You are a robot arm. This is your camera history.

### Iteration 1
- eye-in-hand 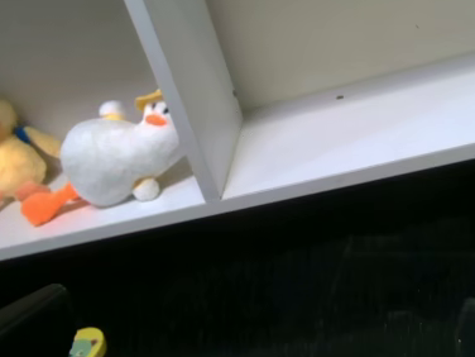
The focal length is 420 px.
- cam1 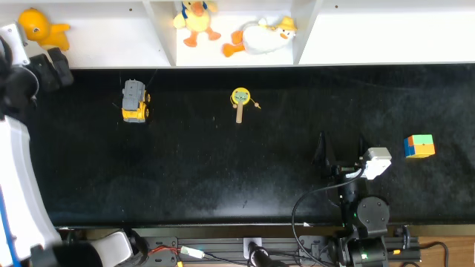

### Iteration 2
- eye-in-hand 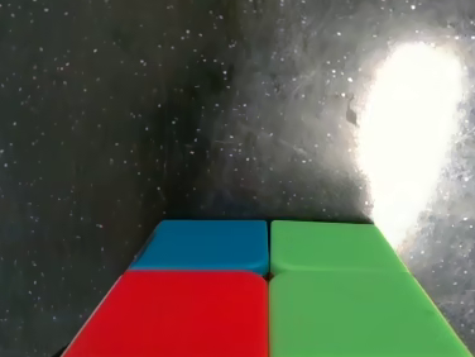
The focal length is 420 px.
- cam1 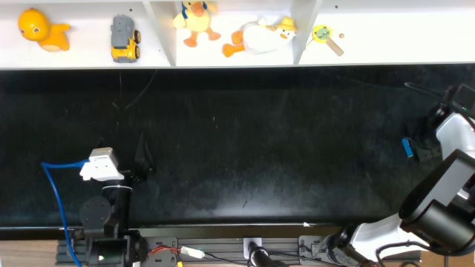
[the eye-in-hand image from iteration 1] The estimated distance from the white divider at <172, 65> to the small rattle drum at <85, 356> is 23.2 cm.
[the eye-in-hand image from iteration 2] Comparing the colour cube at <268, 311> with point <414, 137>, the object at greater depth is point <414, 137>.
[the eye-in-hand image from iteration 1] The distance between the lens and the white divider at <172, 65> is 28.2 cm.
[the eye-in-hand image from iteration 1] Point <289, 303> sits 32.7 cm from the camera.
